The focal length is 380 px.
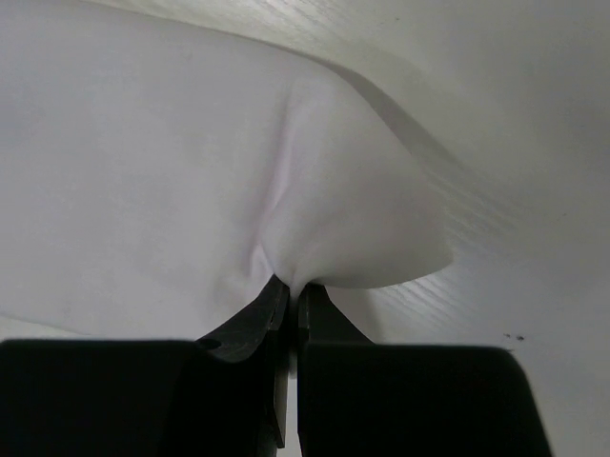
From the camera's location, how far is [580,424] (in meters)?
0.206

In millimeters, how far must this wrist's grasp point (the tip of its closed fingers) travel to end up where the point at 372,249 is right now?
31

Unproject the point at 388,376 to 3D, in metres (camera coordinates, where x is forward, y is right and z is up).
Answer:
(0.032, 0.006, -0.013)

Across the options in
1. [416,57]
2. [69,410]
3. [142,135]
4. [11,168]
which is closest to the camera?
[69,410]

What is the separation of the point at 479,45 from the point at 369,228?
0.243 ft

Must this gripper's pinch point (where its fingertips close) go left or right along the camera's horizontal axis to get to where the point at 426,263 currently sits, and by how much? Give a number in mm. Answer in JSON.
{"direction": "right", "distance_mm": 56}

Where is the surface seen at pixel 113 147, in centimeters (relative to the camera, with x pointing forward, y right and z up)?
(16.1, -8.6, 3.4)

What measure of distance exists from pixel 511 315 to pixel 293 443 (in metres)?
0.141

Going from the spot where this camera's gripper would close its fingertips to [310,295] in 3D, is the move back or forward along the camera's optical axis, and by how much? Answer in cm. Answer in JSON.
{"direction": "back", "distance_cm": 4.2}

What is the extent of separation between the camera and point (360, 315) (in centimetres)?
18.6

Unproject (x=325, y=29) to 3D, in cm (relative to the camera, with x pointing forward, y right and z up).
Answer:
(12.8, 0.4, 6.8)

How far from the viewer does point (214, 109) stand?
142 mm

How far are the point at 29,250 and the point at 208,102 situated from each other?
13.8 cm

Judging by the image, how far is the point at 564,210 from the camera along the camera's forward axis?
0.147 metres

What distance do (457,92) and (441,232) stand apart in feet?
0.189

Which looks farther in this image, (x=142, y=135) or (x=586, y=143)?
(x=142, y=135)

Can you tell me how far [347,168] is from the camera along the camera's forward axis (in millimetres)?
137

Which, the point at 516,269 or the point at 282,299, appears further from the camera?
the point at 516,269

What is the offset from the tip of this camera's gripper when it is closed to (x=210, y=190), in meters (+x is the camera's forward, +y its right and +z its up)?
(0.009, -0.038, 0.034)

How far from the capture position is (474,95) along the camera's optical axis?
13.1 cm

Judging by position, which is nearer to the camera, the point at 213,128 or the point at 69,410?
the point at 69,410

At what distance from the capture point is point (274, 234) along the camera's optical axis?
14.4 cm

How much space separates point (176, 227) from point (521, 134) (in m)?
0.147

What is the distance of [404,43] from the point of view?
4.99 inches

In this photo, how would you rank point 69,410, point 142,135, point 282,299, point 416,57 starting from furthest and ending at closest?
point 142,135 > point 416,57 > point 282,299 > point 69,410

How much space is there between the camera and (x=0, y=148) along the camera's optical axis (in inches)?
6.71

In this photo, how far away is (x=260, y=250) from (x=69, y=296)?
130mm
